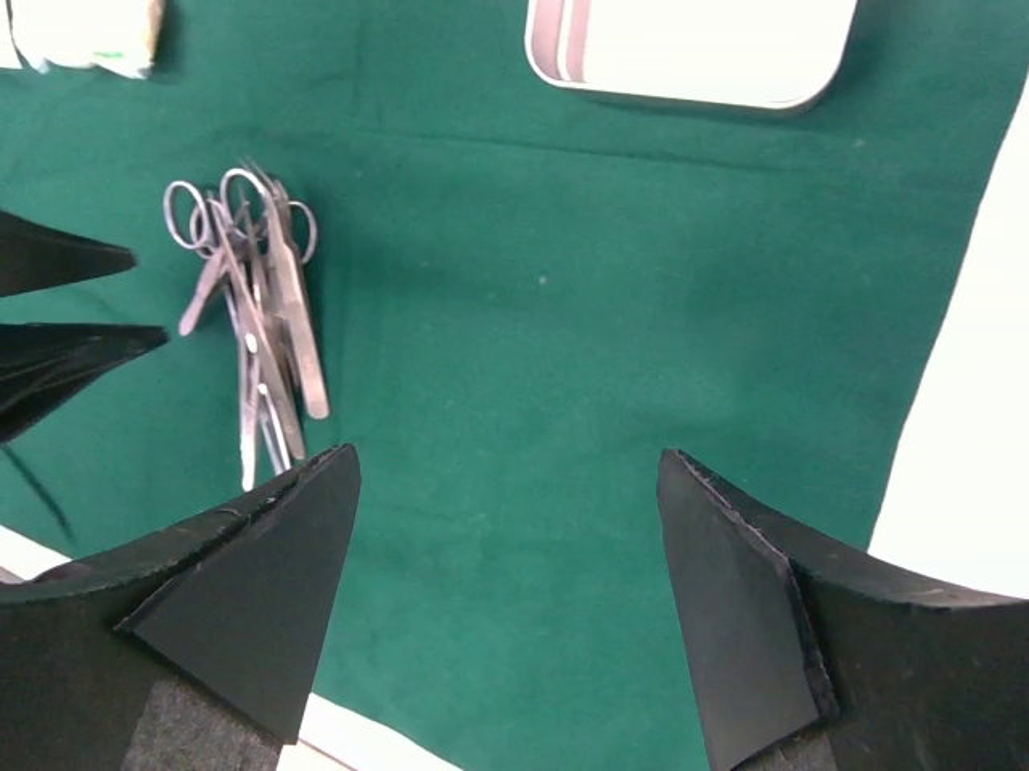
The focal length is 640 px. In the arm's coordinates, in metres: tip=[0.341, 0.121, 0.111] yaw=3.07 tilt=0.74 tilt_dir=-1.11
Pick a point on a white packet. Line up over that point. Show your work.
White packet: pixel (58, 32)
Going straight down, the gripper lands at: (625, 371)
Gap right in the image ≈ -0.260 m
Gap up in the image ≈ 0.137 m
Image right, in the arm's axes = (cos(yaw), sin(yaw)) = (cos(3.07), sin(3.07)) = (-0.997, 0.072)
Image up, in the arm's axes = (-sin(yaw), cos(yaw)) = (-0.072, -0.997)
Move = gap right · image right + gap up · image up = -0.260 · (-0.997, 0.072) + 0.137 · (-0.072, -0.997) = (0.249, -0.155) m
New position = tip + move = (0.341, 0.121) + (0.249, -0.155) = (0.590, -0.034) m
Length of the move = √(0.249² + (-0.155)²) = 0.293 m
Lined up before moving (within 0.02 m)? 0.293 ≥ 0.02, so no
